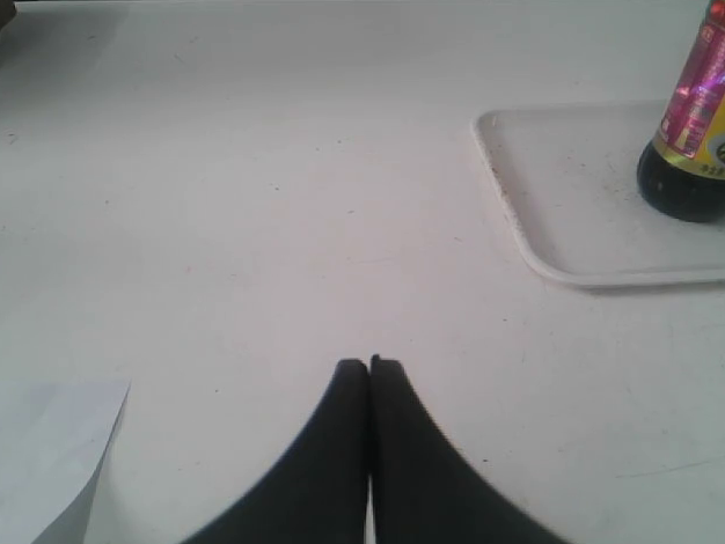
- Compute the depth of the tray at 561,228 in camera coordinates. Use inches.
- 14.4 in
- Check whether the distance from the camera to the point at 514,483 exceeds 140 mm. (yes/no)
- Yes
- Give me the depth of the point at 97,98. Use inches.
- 19.1 in
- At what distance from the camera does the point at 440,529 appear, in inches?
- 2.5 in
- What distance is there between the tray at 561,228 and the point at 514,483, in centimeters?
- 17.9 cm
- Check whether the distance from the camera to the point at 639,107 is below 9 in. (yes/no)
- No
